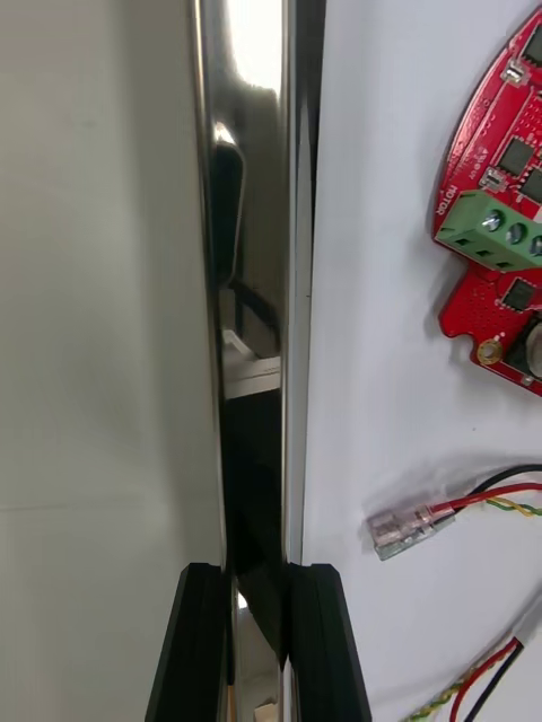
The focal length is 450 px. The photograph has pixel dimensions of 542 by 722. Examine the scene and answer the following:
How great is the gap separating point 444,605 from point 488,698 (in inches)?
2.46

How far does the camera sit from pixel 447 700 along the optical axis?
0.17 meters

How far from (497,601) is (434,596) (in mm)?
26

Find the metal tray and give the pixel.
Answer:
(254, 69)

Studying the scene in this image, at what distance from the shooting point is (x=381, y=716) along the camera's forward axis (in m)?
0.17

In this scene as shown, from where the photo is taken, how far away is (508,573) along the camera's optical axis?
153 mm

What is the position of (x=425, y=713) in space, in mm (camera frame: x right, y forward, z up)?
(65, 175, -140)

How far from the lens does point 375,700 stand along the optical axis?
0.17 m

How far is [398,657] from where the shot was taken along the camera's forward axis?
0.529 feet

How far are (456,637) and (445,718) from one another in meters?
0.04

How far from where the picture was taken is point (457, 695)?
173mm

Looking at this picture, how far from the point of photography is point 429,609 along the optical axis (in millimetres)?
154

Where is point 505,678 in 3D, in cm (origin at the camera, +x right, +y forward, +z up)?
(9.6, 17.4, -12.6)

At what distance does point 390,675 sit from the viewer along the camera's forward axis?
0.16 m
